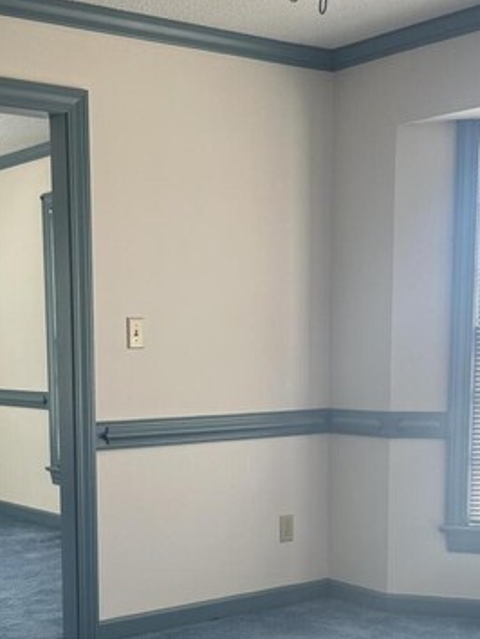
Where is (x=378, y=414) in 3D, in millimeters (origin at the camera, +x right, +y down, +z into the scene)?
(636, 444, 5031)

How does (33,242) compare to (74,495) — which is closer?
(74,495)

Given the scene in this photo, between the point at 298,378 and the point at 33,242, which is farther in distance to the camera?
the point at 33,242

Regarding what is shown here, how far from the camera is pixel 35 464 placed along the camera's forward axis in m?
7.33

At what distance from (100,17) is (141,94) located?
0.34 meters

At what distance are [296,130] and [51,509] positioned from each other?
324 cm

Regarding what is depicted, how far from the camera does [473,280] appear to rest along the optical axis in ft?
16.0

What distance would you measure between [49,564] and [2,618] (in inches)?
46.8

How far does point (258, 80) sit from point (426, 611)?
250cm

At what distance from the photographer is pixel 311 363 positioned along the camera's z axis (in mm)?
5198

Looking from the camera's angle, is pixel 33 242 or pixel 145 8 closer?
pixel 145 8

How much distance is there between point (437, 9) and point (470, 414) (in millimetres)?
1680

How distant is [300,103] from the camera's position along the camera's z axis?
5.20 meters

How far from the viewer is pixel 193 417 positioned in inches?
186

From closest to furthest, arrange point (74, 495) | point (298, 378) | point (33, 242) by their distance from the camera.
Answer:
point (74, 495) → point (298, 378) → point (33, 242)

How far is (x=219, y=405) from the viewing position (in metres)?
4.83

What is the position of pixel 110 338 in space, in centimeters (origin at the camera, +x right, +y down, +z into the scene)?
(-53, 8, 448)

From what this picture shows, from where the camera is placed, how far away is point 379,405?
198 inches

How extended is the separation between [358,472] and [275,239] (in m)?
1.15

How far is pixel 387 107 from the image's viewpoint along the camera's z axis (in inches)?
199

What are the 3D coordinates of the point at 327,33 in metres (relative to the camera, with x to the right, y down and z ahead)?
(0.37, -1.21, 4.96)

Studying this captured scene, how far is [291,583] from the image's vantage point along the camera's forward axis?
5.06 meters

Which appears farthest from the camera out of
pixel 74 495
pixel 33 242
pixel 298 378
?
pixel 33 242
